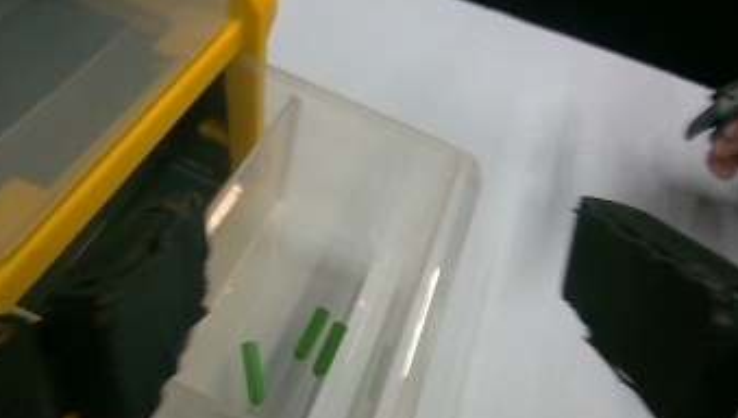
So how far away from us is the spot at pixel (525, 375) in this picture? Report lengths in inches. A rough figure will do. Return JSON.
=> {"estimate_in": 10}
Of the spot at pixel (236, 318) and the spot at pixel (314, 42), which sits deeper in the scene? Return JSON.
=> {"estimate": "spot at pixel (314, 42)"}
How much distance separates the camera from the spot at pixel (410, 351)? Report lengths in inches. A rough figure will do. Return JSON.
=> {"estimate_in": 5}
In this picture, how far from the camera is the spot at pixel (20, 177)? Report lengths in inches. A rough figure will do. Return JSON.
=> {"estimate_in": 4}
Check whether the distance from the camera to the spot at pixel (615, 399) exceeds 7 inches. Return JSON.
=> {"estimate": true}
